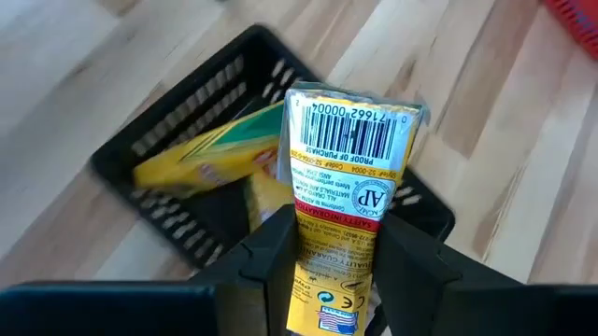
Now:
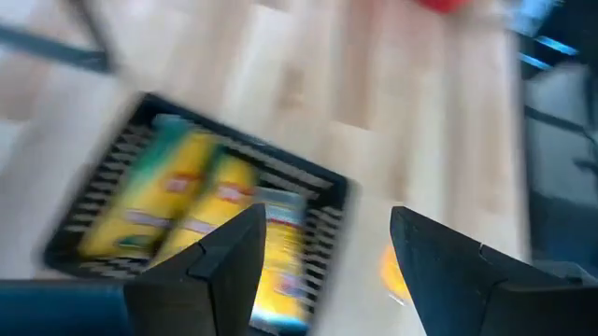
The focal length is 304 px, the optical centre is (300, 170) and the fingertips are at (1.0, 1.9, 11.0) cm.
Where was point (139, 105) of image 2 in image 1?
[250, 35]
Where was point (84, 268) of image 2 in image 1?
[138, 199]
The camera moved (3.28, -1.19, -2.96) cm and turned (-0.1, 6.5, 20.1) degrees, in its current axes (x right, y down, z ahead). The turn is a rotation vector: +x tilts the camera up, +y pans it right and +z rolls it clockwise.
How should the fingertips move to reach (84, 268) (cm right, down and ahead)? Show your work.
Match in image 1: (138, 199)
Lens distortion: small, but the shift is too small to rely on once the turn is undone
Depth ~ 15.8 cm
Right of the camera ~ -11.4 cm
Down from the camera ~ 5.2 cm
Offset = (right, down, depth) - fingertips = (-11.4, 5.2, 15.8) - (1.0, 1.9, 11.0) = (-12.4, 3.3, 4.8) cm
Between the fingers? no
